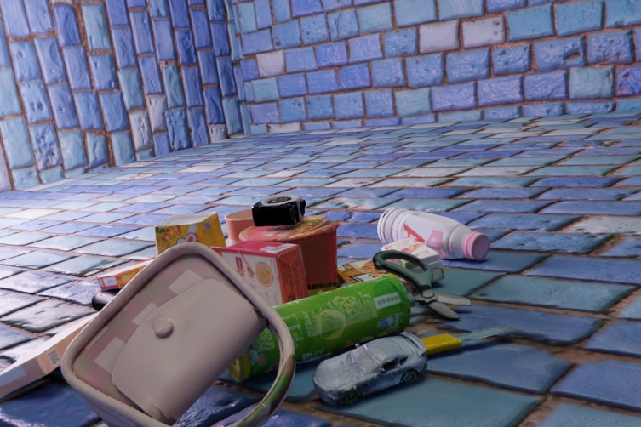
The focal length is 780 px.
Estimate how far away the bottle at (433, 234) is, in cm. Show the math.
Edge pixels: (378, 220), (488, 249)
True span across the view ≈ 17.7 cm
Span in the image = √((488 - 378)² + (249 - 220)²) = 114 px
Depth = focal length × true span / span in the image = 780 × 17.7 / 114 = 121.1 cm
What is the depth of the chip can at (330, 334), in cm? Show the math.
Edge pixels: (229, 368), (411, 310)
True span across the view ≈ 21.5 cm
Span in the image = √((411 - 229)² + (368 - 310)²) = 191 px
Depth = focal length × true span / span in the image = 780 × 21.5 / 191 = 87.8 cm
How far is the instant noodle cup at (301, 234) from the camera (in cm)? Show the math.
Edge pixels: (239, 239), (336, 239)
True span across the view ≈ 13.4 cm
Span in the image = 336 - 239 = 97 px
Depth = focal length × true span / span in the image = 780 × 13.4 / 97 = 107.8 cm
